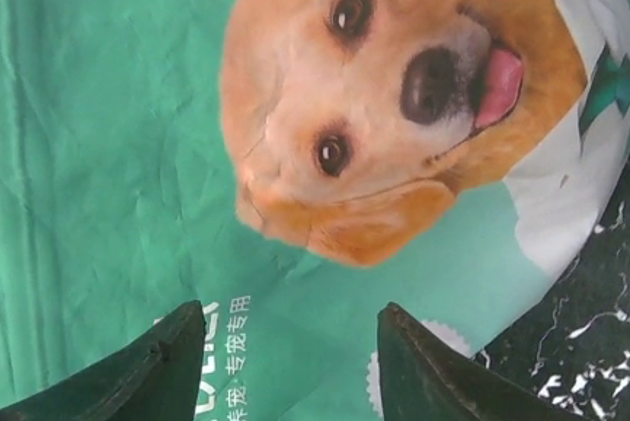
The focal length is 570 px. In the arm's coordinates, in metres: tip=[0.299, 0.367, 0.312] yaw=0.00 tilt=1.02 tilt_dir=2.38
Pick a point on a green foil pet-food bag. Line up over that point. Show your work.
Green foil pet-food bag: pixel (296, 109)
Where the gripper would land: (492, 255)
Gap right in the image ≈ -0.013 m
Gap up in the image ≈ 0.052 m
Image right, in the arm's axes = (cos(yaw), sin(yaw)) = (cos(0.00), sin(0.00)) = (1.000, 0.000)
Image up, in the arm's axes = (-sin(yaw), cos(yaw)) = (0.000, 1.000)
Move = gap right × image right + gap up × image up = -0.013 × (1.000, 0.000) + 0.052 × (0.000, 1.000) = (-0.013, 0.052) m
Target = tip + move = (0.299, 0.367) + (-0.013, 0.052) = (0.286, 0.419) m
Length of the move = √((-0.013)² + 0.052²) = 0.054 m
Lined up before moving (within 0.02 m)? 0.054 ≥ 0.02, so no
